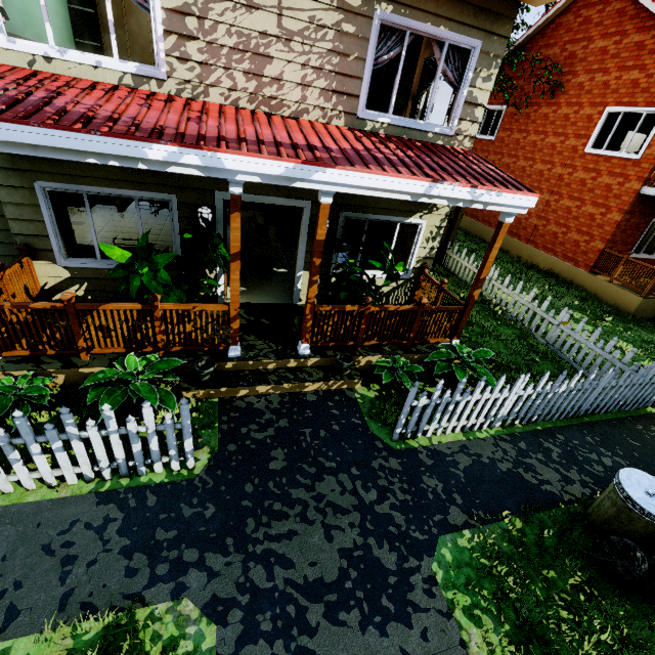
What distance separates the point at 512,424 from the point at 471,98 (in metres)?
5.97

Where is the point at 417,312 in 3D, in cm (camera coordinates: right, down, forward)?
(169, -28, 617)

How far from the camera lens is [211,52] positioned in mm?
4758

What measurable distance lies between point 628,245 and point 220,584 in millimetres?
15754

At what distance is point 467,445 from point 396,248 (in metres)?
5.70

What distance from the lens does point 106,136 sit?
3.40 meters

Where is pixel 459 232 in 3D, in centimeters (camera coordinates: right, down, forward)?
(703, -506, 1752)

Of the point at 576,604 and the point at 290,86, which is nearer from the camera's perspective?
the point at 576,604

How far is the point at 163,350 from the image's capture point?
5.16 metres

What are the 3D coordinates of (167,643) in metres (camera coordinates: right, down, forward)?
(-1.41, 2.77, 2.87)

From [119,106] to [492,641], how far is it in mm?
7206

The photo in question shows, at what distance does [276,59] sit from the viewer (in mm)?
5000

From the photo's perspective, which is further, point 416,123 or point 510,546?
point 416,123

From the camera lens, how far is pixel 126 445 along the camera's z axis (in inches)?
162

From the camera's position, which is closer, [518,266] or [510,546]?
[510,546]

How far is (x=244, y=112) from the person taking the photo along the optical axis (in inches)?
200

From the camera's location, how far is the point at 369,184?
4.38 meters

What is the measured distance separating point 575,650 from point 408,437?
2.70 metres

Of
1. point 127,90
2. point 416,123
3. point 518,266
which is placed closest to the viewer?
point 127,90

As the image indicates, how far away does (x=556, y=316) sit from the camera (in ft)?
33.0

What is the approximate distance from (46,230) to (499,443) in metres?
8.30

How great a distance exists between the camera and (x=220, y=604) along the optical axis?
3.14 m

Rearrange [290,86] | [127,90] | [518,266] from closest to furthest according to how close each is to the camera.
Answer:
[127,90] < [290,86] < [518,266]
